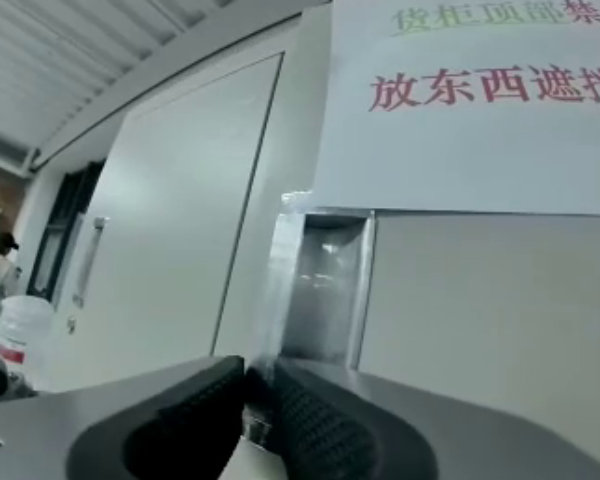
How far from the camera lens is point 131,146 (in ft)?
0.96

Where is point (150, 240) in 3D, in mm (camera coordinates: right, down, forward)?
(-122, 2, 212)

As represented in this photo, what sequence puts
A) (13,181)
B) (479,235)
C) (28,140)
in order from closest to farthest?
(479,235) < (28,140) < (13,181)

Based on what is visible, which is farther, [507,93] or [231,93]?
[231,93]

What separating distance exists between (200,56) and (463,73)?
4.844 feet

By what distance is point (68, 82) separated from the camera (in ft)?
5.42

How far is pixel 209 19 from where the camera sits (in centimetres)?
116.5

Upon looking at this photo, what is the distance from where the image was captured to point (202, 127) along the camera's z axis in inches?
8.81

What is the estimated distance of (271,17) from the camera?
981 mm

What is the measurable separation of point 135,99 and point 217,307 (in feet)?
6.60

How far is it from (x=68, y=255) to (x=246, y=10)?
9.032 ft

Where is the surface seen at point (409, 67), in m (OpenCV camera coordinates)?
(0.068, -0.100, 0.149)

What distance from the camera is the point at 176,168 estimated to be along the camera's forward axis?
0.736 feet

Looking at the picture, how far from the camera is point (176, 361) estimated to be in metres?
0.16

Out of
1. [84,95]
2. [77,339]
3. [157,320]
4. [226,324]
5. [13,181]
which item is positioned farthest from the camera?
[13,181]

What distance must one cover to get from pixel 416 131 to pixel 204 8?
5.156 feet

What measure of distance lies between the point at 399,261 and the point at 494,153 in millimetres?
66

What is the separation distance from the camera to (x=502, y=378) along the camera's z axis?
93 mm

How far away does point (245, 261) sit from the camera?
0.525ft

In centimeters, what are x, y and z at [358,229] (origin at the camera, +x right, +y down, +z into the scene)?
(2.9, -0.5, 14.3)

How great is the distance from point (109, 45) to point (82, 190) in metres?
1.75

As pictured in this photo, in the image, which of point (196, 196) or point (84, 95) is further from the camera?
point (84, 95)

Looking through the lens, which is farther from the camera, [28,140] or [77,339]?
[28,140]
